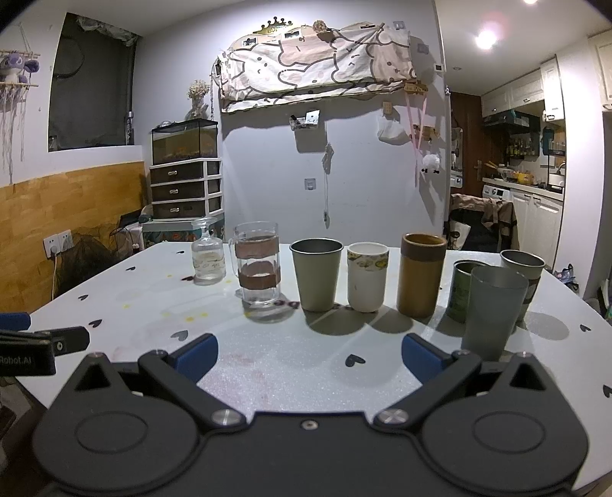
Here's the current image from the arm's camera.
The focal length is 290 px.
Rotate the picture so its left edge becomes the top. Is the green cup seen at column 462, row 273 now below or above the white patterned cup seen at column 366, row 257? below
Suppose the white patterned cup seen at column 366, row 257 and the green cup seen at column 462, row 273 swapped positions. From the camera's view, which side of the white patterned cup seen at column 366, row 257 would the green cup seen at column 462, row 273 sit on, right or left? left
